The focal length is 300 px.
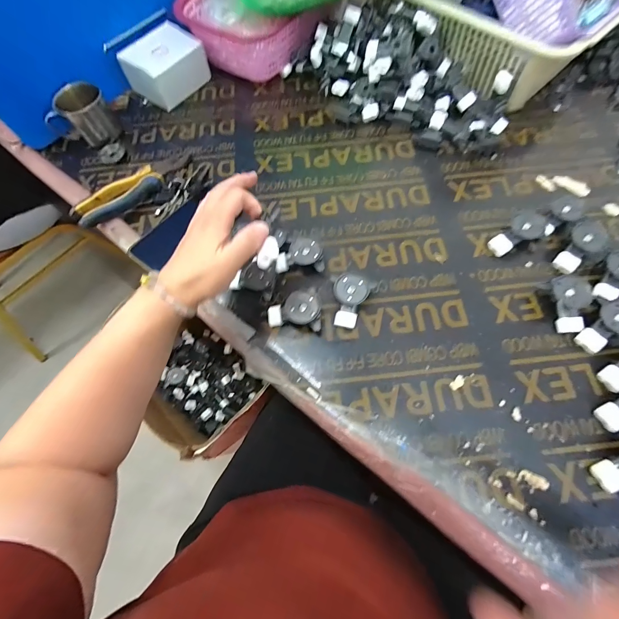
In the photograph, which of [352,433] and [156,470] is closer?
[352,433]

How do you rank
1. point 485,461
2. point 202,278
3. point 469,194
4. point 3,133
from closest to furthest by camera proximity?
point 202,278, point 485,461, point 469,194, point 3,133

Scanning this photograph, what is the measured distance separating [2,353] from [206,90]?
1.19 meters

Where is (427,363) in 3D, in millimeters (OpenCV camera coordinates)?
(144, 66, 371)

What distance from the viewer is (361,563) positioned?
0.33 metres

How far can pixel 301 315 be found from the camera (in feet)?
1.25

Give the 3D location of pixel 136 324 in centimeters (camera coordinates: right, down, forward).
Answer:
(-17.1, 1.5, 30.1)

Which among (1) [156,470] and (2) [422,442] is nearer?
(2) [422,442]

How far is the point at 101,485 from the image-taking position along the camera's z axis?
0.955 feet

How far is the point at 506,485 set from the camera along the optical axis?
12.62 inches

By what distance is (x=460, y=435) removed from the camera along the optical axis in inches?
13.36

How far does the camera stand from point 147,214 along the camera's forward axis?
0.48 metres

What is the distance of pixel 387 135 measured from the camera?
20.60 inches

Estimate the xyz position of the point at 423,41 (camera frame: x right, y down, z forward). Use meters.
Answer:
(0.183, -0.430, 0.489)

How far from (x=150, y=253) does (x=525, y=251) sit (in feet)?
1.78

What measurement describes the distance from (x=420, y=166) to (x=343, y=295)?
274 millimetres

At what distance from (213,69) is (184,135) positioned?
17.5 centimetres

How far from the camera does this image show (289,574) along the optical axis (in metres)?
0.28

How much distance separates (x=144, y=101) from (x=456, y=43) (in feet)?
1.83

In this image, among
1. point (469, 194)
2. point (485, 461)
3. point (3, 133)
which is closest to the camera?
point (485, 461)

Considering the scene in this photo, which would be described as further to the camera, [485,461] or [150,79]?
[150,79]

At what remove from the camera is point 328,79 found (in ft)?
1.78

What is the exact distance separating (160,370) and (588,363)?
0.50 m
